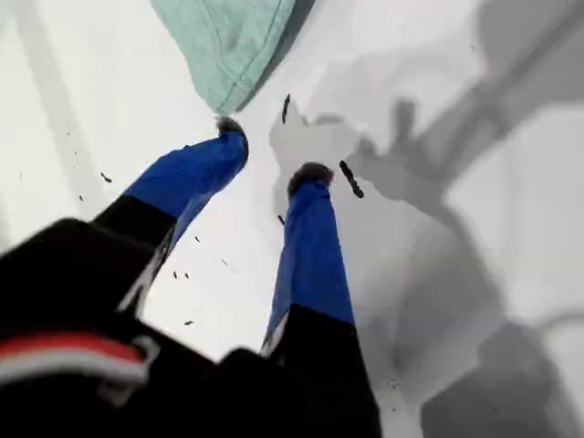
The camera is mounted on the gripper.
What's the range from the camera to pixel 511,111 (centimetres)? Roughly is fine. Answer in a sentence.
Pixel 511,111 sits 15 cm from the camera.
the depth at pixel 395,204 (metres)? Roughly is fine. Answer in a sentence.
The z-distance from the camera to pixel 395,204 is 0.18 m.
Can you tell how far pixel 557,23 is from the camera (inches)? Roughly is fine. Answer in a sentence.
Along the camera's viewing axis, pixel 557,23 is 5 in out.
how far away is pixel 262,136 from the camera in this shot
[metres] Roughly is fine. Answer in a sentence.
In this image, the depth of pixel 262,136 is roughly 0.21 m.
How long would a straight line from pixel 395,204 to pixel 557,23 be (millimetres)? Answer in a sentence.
A string stretched from pixel 395,204 to pixel 557,23 would measure 78 mm.
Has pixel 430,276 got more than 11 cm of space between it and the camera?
Yes
